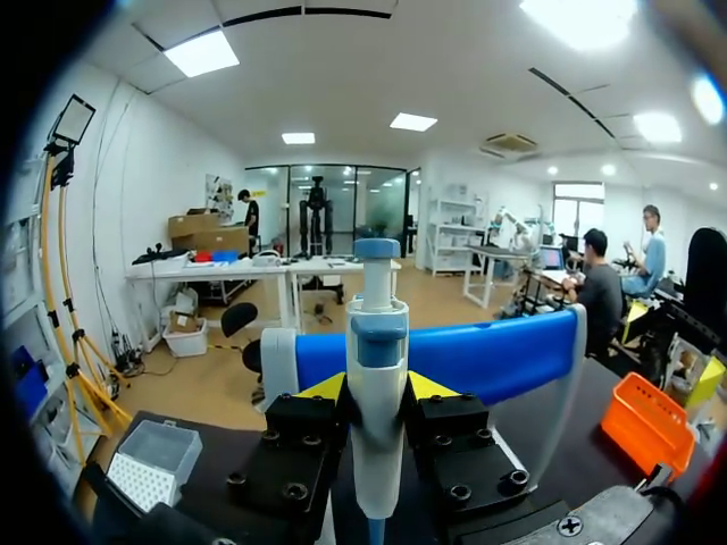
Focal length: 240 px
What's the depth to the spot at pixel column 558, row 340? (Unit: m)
0.177 m from the camera.

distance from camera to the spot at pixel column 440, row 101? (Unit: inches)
Estimated at 88.6 in.

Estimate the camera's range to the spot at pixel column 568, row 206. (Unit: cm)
Somewhere near 439.0 cm.

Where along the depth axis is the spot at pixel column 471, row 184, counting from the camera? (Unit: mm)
Roughly 4415 mm.

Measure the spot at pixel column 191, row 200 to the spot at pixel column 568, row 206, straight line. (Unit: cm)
779.4 cm

